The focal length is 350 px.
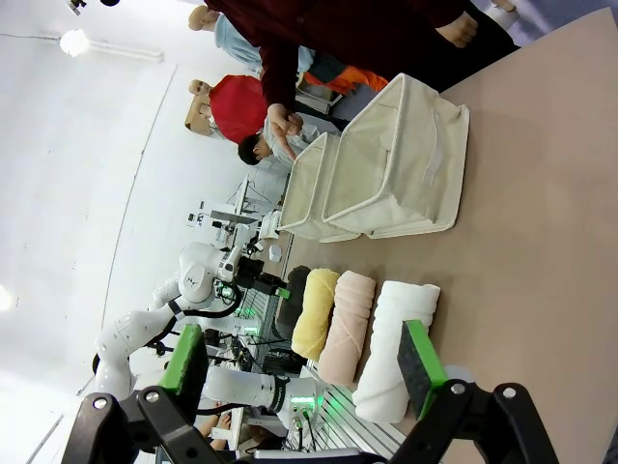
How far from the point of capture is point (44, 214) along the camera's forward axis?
4.205 meters

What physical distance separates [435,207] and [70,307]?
544.9cm

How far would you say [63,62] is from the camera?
414.9 cm

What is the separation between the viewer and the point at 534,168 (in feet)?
1.215

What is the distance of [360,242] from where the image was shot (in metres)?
0.793

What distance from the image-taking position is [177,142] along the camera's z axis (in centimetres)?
495.5

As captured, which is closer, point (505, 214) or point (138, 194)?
point (505, 214)

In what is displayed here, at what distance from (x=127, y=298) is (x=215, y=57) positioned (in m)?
3.759

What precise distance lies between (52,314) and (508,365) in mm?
5707

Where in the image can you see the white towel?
(393, 347)

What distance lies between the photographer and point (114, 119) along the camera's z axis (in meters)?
4.569

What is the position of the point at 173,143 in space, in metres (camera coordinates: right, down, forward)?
(-2.078, -1.445, 4.935)

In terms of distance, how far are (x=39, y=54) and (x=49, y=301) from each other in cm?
404.6

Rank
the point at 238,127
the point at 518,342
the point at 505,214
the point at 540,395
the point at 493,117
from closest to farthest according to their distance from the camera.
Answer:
the point at 540,395 < the point at 518,342 < the point at 505,214 < the point at 493,117 < the point at 238,127

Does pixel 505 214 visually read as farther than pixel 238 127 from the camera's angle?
No

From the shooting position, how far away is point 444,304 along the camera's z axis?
18.80 inches

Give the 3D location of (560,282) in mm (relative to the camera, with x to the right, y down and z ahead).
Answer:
(264, 46, 302)

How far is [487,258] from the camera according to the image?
0.421 meters
